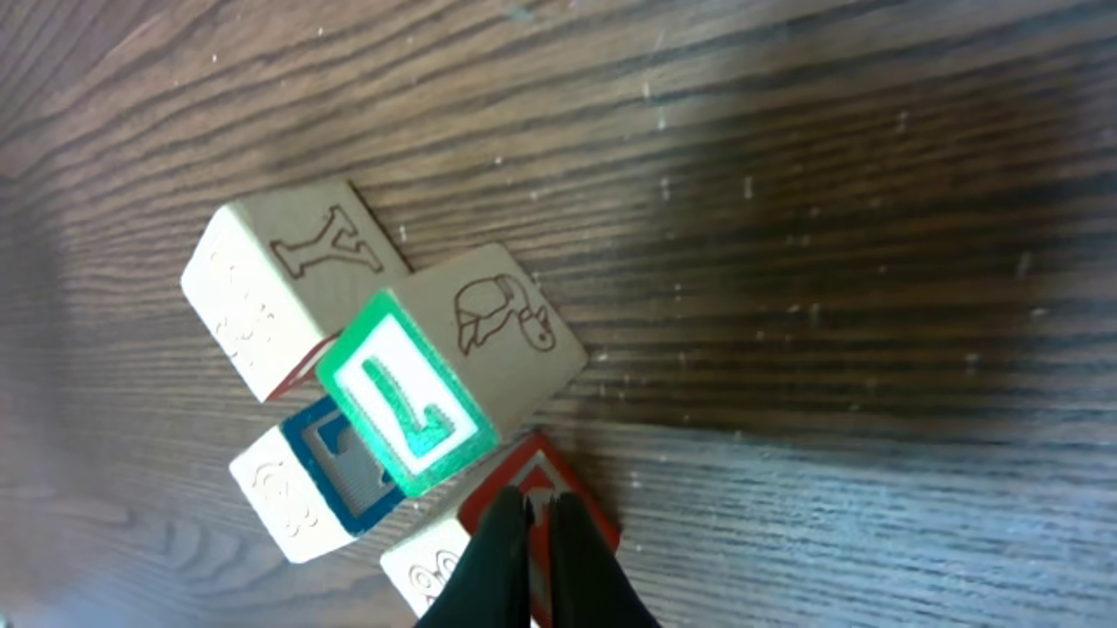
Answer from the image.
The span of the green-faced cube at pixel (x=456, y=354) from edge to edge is 28 mm.
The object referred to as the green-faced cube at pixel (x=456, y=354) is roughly 41 mm long.
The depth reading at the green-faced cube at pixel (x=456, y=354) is 87 mm.
